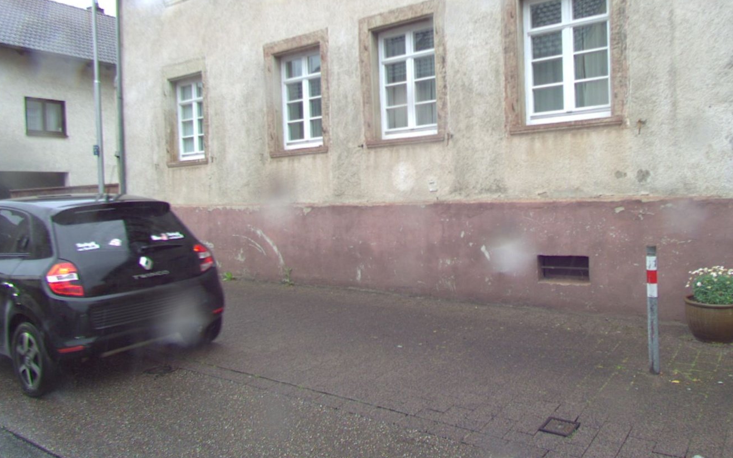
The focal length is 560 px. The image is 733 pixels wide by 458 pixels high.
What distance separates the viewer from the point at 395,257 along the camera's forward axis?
23.9ft

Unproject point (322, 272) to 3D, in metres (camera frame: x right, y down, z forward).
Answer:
(-0.63, 0.62, 8.24)

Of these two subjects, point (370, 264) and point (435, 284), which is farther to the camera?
point (370, 264)

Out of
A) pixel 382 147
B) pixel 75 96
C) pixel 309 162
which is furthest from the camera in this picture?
pixel 75 96

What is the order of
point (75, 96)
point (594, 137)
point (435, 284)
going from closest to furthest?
point (594, 137)
point (435, 284)
point (75, 96)

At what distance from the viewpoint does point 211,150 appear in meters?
9.75

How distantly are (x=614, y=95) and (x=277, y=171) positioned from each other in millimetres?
5065

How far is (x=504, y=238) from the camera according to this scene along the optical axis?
6247mm

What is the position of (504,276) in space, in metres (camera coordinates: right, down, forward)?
(1.59, 0.53, 6.30)

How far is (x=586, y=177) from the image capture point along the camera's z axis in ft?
18.6

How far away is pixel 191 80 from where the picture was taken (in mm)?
10273

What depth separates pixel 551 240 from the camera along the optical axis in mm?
5893

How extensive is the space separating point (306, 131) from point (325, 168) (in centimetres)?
84

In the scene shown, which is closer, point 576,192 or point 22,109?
point 576,192

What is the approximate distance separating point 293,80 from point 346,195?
2121 mm

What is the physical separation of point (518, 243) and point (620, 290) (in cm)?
119

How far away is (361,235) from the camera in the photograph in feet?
25.0

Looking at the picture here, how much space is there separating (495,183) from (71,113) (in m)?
19.7

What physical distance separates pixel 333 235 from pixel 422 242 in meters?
1.49

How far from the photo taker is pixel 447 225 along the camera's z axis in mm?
6703

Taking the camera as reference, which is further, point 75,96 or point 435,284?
point 75,96

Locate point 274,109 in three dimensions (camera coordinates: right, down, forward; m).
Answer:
(-1.42, -1.82, 8.74)

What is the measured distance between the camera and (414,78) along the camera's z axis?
721 centimetres
